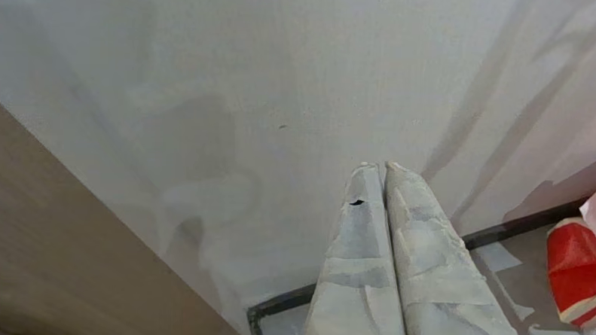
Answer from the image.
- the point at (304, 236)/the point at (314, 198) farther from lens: The point at (304, 236).
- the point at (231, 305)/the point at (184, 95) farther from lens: The point at (231, 305).
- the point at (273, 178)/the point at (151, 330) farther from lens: The point at (273, 178).
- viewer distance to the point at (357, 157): 43 centimetres.
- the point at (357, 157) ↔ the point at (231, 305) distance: 32 centimetres.
